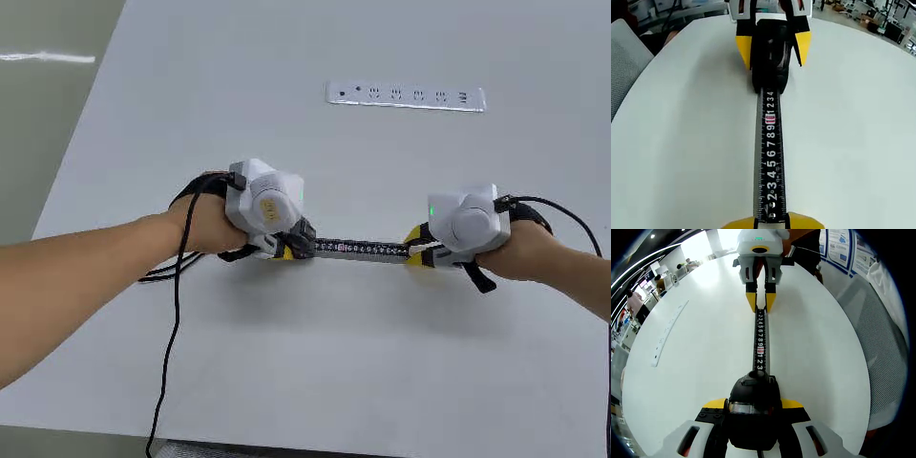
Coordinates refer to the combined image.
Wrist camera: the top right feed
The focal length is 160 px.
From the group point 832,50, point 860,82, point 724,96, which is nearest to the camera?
point 724,96

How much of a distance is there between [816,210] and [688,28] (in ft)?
1.799

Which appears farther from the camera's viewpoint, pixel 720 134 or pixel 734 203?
pixel 720 134

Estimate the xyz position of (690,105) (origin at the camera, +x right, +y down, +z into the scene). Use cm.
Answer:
(-10.0, -1.6, 20.2)

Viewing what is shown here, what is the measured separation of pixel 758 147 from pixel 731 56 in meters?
0.197

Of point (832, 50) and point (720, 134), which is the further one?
point (832, 50)

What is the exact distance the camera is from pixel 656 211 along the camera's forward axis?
0.114m

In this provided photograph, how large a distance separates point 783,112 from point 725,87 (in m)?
0.091

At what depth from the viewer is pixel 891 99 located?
0.228 meters

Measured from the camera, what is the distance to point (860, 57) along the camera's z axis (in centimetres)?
31.6

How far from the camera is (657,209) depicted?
0.382 feet

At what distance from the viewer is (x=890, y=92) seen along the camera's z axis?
0.243 metres

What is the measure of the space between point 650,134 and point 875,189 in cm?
28.7

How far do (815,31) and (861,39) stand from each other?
0.178 metres

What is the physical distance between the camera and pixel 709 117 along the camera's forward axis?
0.619 ft

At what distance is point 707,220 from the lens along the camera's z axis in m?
0.116

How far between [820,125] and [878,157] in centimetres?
8.9

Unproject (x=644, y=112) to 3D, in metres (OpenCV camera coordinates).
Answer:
(-0.185, -0.012, 0.197)

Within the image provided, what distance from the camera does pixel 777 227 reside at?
11.3cm

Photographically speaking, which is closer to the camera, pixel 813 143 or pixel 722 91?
pixel 813 143

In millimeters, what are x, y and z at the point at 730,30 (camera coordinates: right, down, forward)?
(-86, -222, 367)

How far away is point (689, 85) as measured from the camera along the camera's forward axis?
0.228 meters

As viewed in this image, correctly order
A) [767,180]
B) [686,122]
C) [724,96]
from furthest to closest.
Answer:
[724,96] → [686,122] → [767,180]
